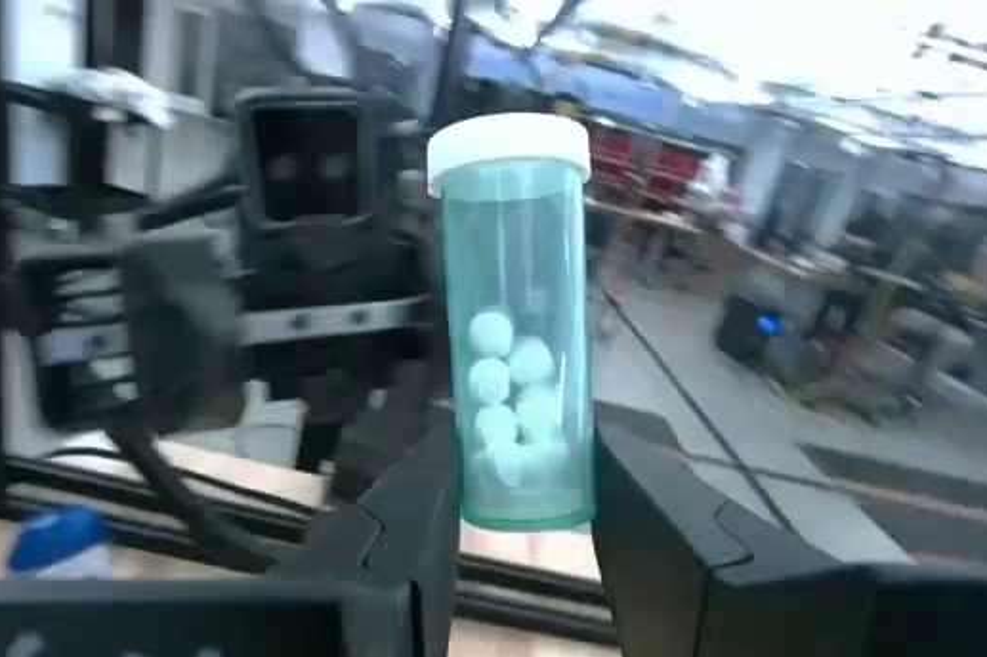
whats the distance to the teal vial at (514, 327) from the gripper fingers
2.4 cm
